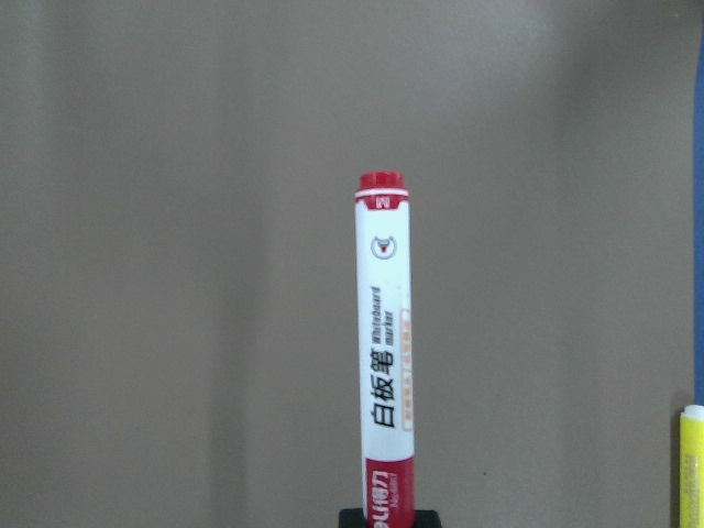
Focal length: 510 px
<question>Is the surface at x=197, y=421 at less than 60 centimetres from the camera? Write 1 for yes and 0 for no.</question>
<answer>1</answer>
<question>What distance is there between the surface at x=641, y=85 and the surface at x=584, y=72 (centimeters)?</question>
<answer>3.4 centimetres.</answer>
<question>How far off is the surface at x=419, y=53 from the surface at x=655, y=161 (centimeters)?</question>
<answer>14.3 centimetres.</answer>
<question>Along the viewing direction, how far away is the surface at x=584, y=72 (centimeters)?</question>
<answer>28.0 centimetres.</answer>
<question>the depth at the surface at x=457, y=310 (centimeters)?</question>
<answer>27.1 centimetres.</answer>
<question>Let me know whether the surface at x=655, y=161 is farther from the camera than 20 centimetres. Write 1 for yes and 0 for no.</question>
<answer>1</answer>
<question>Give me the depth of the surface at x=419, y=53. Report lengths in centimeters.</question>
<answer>27.3 centimetres.</answer>
